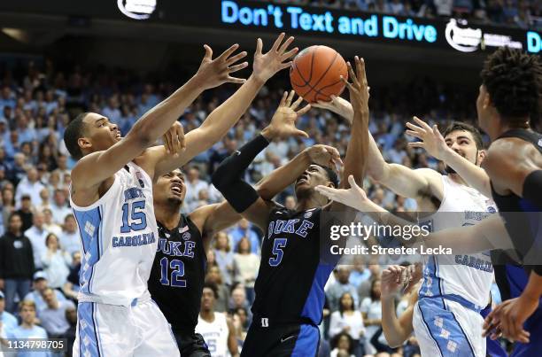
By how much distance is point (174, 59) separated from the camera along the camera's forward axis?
20.2 metres

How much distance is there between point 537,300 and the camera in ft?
11.7

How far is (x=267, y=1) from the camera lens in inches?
636

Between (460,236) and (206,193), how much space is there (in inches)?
353

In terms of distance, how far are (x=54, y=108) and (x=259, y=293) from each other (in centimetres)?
1039

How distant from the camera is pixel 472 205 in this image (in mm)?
5883

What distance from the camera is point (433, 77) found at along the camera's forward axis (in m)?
22.5

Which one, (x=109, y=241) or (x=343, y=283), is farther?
(x=343, y=283)

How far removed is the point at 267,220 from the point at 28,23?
12512 mm

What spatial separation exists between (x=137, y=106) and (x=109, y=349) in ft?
41.0

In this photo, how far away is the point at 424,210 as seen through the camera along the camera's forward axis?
5934mm

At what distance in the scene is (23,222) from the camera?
1145 cm

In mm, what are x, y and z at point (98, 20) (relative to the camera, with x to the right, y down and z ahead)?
(-3527, -3228, 16266)

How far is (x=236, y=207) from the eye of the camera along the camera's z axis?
18.5ft

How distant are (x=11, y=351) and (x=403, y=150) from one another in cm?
1087

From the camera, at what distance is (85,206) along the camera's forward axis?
461 centimetres

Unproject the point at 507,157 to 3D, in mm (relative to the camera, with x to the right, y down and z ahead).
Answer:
(1077, -97, 3623)

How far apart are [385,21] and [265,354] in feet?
42.8

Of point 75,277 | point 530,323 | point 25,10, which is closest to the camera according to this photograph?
point 530,323

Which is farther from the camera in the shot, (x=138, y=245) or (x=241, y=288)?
(x=241, y=288)

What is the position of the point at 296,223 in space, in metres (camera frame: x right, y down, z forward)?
(0.17, 0.31, 5.49)

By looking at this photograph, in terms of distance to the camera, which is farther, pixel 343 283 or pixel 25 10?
pixel 25 10

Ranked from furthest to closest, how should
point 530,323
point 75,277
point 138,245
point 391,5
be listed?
point 391,5 > point 75,277 > point 138,245 > point 530,323
